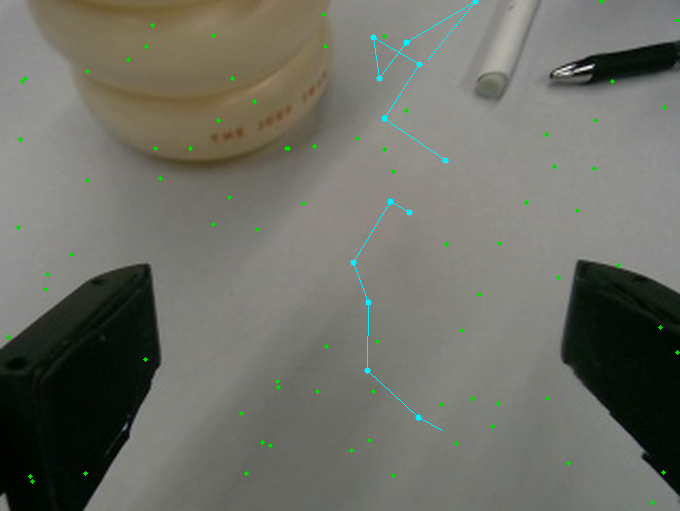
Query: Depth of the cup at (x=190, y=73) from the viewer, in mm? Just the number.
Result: 134
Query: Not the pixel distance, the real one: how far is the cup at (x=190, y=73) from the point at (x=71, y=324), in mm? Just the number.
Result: 94
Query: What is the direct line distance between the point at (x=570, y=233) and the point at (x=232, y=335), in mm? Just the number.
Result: 127
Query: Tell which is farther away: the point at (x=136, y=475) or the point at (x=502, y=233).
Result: point at (x=502, y=233)
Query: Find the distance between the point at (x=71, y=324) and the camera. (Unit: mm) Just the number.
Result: 65
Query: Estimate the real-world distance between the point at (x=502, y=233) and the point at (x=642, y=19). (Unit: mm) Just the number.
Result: 147
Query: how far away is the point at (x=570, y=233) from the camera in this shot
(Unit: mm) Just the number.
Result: 174
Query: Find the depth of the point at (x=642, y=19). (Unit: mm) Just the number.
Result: 229
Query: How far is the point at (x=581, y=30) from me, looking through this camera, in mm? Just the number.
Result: 224
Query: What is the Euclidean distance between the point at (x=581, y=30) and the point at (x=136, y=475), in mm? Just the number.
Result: 261
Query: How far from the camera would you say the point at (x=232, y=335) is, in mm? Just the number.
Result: 150
